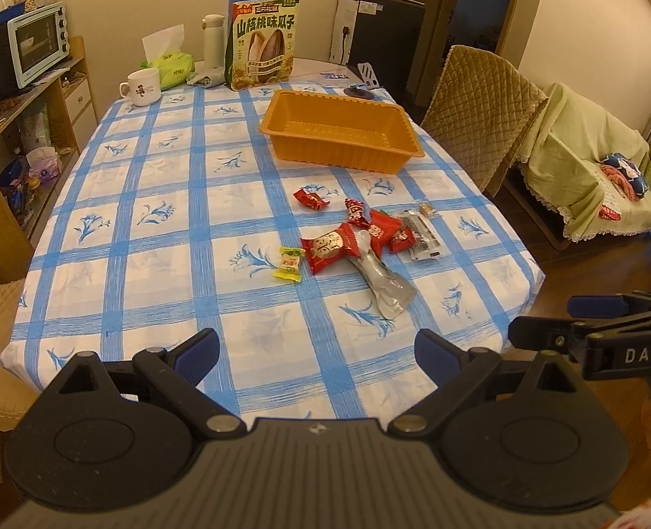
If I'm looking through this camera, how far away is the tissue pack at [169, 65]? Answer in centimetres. 67.7 cm, roughly.
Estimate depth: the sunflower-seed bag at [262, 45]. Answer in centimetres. Looks like 66.5 cm.
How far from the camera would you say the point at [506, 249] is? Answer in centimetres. Somewhere near 47.3 cm.
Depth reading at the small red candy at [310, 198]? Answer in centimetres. I'd estimate 44.9 cm.
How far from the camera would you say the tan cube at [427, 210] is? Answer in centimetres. Approximately 48.6 cm.
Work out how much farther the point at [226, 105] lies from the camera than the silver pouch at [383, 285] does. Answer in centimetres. The point at [226, 105] is 29.1 cm farther back.
